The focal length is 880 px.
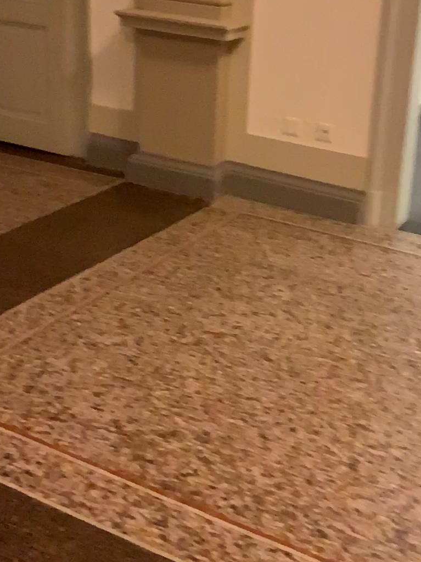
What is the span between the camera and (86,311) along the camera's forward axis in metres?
3.21

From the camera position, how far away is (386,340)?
310 centimetres

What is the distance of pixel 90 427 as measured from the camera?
2.55m

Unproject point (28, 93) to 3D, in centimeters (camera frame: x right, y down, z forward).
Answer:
(-102, -105, 491)

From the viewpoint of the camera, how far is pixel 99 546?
6.97 ft

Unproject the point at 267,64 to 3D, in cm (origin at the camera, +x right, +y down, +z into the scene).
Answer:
(27, -105, 417)

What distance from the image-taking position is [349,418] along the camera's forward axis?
2.64 metres

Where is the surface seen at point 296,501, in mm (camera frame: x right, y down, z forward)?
(219, 553, 2290)

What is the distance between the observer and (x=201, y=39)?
13.5 ft

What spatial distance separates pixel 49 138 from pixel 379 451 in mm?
3053

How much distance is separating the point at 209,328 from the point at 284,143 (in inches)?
56.5

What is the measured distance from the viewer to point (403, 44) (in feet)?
12.5

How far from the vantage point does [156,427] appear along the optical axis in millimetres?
2566

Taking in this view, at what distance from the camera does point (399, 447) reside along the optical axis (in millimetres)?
2511

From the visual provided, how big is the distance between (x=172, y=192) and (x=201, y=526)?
2.46 m
